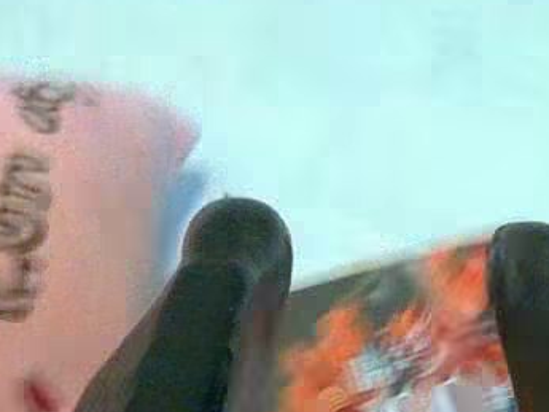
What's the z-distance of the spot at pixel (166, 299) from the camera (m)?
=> The depth is 0.07m.
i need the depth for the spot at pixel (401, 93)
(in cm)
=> Roughly 34cm.
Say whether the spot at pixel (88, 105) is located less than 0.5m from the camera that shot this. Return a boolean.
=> True
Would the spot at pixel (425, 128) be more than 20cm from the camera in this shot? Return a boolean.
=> True
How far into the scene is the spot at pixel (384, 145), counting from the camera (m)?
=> Approximately 0.31m.
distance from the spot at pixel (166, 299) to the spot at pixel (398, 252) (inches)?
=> Best guess: 8in.
